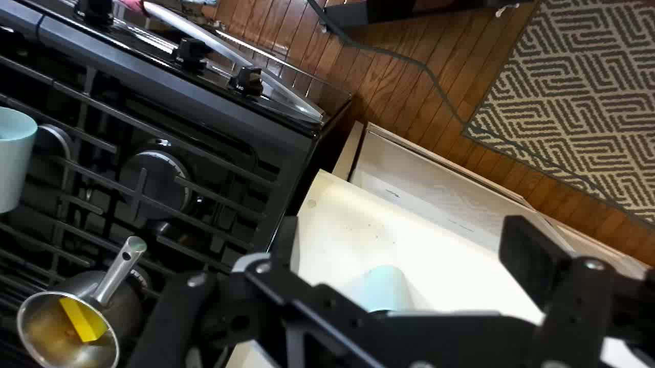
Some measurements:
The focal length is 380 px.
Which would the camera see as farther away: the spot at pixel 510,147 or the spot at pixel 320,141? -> the spot at pixel 510,147
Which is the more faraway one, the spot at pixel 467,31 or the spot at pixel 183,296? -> the spot at pixel 467,31
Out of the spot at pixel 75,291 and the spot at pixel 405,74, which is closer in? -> the spot at pixel 75,291
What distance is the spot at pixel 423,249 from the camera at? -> about 0.536 meters
